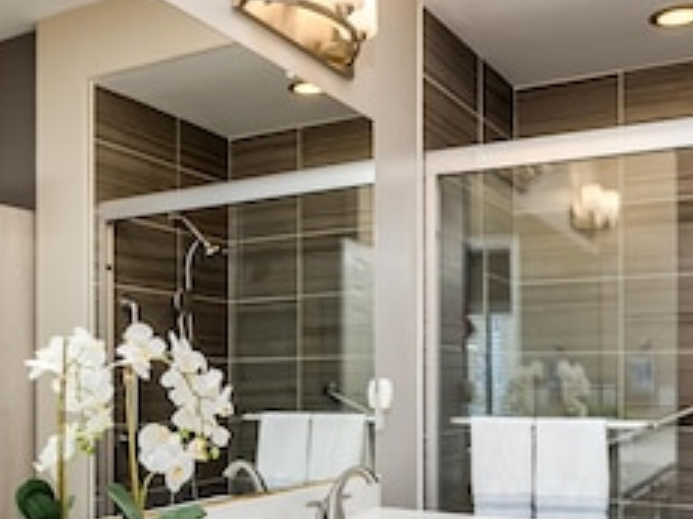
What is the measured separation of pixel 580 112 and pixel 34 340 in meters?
2.85

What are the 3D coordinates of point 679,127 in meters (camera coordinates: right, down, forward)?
(0.98, -0.38, 2.81)

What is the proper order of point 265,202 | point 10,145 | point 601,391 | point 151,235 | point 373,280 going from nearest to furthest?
point 10,145
point 151,235
point 265,202
point 373,280
point 601,391

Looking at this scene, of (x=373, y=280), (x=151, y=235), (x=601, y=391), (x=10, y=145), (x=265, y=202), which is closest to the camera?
(x=10, y=145)

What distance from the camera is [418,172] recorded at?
3010 mm

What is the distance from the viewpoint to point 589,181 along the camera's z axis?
3.14m

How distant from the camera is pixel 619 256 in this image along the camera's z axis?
3288mm

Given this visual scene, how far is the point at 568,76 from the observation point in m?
3.86

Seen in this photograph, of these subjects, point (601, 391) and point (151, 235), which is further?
point (601, 391)

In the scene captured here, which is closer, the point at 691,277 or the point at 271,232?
the point at 271,232

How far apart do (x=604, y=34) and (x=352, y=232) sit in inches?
56.5

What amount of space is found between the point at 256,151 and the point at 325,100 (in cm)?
34

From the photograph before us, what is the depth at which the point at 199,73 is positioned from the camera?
206 cm

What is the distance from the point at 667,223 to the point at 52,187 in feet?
7.74

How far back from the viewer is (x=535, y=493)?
291 cm

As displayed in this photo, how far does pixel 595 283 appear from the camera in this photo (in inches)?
130

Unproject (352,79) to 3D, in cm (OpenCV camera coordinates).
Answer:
(1, -51, 264)

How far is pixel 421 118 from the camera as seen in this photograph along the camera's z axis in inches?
120

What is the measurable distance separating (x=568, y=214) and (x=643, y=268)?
36 cm

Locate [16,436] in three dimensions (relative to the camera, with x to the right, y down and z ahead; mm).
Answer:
(-570, 306, 1483)

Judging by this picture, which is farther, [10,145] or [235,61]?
[235,61]

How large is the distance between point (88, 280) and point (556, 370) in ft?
6.48

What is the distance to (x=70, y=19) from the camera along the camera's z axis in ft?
5.45
